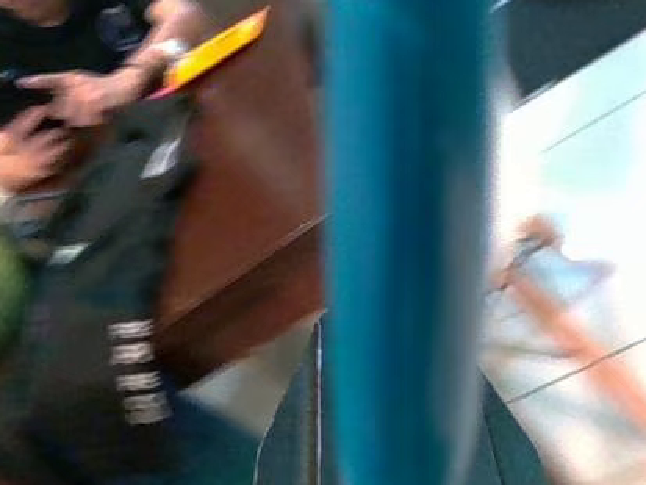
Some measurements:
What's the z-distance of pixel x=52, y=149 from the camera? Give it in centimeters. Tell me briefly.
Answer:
Pixel x=52, y=149 sits 95.7 centimeters from the camera.
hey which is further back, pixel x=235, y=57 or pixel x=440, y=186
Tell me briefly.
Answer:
Of the pair pixel x=235, y=57 and pixel x=440, y=186, the one farther out is pixel x=235, y=57.
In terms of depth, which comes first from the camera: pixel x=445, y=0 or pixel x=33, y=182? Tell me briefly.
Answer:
In the depth comparison of pixel x=445, y=0 and pixel x=33, y=182, the closer one is pixel x=445, y=0.
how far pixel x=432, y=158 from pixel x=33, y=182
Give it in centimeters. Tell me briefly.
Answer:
As the crow flies, pixel x=432, y=158 to pixel x=33, y=182 is 102.5 centimeters.
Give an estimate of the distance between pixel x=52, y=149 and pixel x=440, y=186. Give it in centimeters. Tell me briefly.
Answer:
The straight-line distance between pixel x=52, y=149 and pixel x=440, y=186 is 99.6 centimeters.
